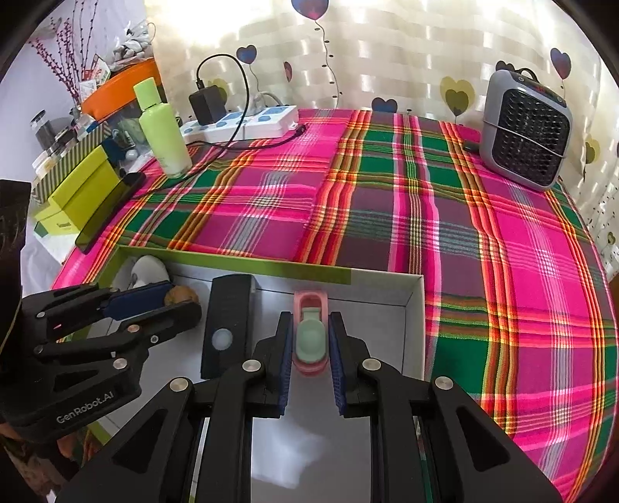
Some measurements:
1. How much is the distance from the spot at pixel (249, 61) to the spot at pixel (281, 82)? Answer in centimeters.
9.3 cm
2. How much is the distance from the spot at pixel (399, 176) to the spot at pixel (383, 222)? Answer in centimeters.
7.0 cm
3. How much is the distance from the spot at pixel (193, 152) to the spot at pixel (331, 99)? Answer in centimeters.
26.4 cm
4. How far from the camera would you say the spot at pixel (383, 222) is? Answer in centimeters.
18.1 cm
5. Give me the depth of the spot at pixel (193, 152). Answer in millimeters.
329 mm
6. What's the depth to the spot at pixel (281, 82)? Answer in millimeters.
367 mm
